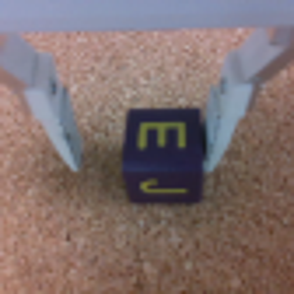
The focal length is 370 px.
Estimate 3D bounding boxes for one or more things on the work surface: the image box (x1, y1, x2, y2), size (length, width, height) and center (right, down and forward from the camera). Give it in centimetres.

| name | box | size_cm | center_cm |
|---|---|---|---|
| purple letter cube | [122, 108, 203, 203] | [4.0, 3.7, 3.2] | [0.9, 0.5, 18.2] |

